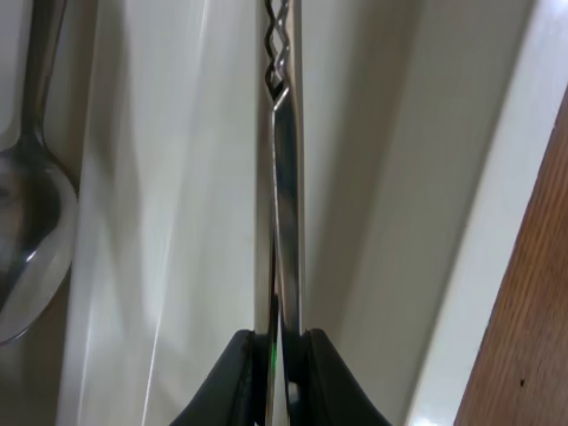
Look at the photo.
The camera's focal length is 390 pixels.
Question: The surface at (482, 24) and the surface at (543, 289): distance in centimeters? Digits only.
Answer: 12.6

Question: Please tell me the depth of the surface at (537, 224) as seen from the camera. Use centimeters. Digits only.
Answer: 16.6

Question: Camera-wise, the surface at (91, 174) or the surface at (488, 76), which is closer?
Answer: surface at (488, 76)

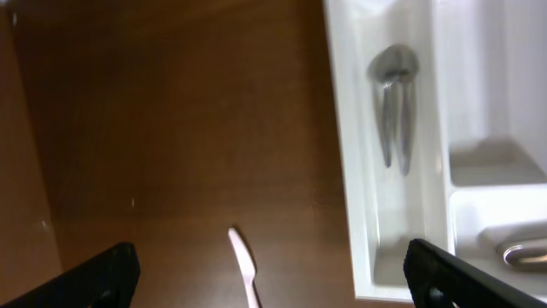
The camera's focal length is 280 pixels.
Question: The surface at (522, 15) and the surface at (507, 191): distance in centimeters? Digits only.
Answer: 15.9

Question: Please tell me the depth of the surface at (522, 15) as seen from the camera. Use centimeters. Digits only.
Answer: 25.2

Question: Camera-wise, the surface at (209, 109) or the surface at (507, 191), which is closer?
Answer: surface at (507, 191)

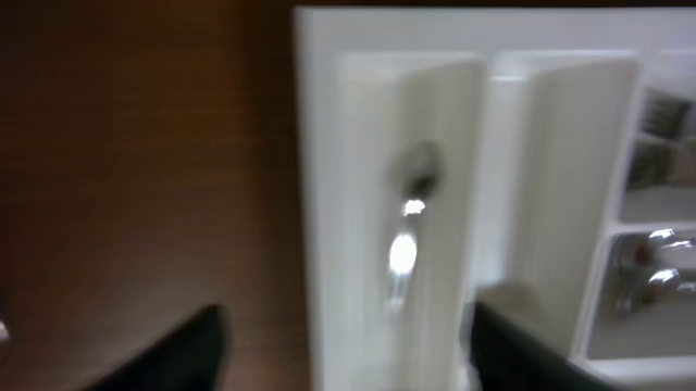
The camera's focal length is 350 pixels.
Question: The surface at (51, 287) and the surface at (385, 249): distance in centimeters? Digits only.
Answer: 24.0

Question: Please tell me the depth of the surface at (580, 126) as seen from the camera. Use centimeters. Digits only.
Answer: 20.6

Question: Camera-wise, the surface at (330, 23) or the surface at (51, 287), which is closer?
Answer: surface at (330, 23)

